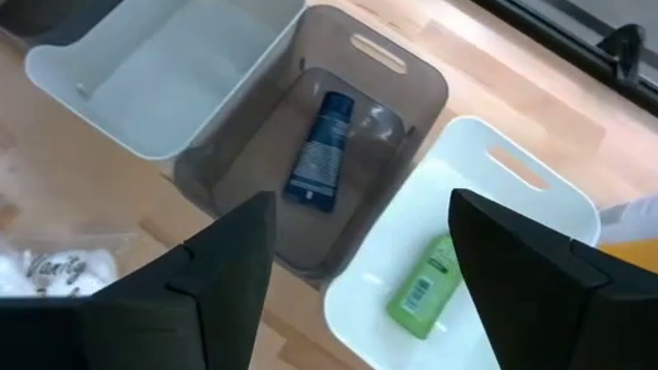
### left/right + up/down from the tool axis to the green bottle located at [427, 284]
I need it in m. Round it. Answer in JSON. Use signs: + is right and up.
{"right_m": 0.06, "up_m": -0.16}

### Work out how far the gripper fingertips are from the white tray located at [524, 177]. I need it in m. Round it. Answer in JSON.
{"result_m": 0.28}

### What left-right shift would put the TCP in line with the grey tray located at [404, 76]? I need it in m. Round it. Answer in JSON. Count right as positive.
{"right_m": 0.05}

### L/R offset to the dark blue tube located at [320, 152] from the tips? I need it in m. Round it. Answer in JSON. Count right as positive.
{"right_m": -0.02}

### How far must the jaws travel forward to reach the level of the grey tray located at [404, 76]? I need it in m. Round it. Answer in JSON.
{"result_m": 0.26}

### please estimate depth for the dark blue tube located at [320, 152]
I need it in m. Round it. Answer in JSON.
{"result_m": 0.36}

